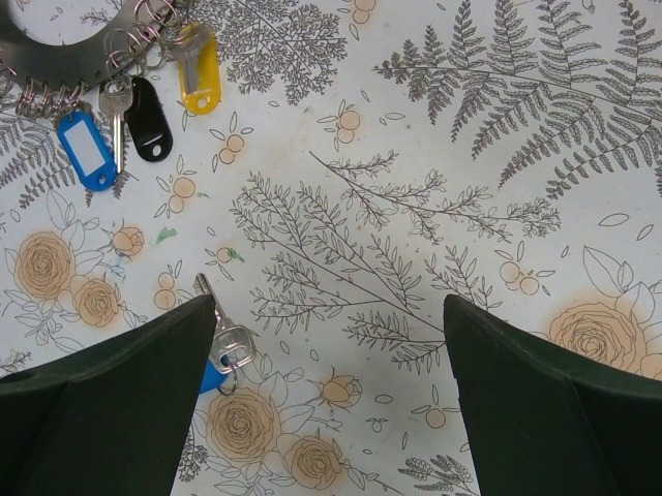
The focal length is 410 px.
Operator: Imagine someone sliding the blue tag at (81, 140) over to the yellow-tagged key. Right or left, in the image?
Robot: right
Operator: In the wrist camera image, which vertical direction is the blue tag from the yellow-tagged key? Reply with down or up.
Robot: down
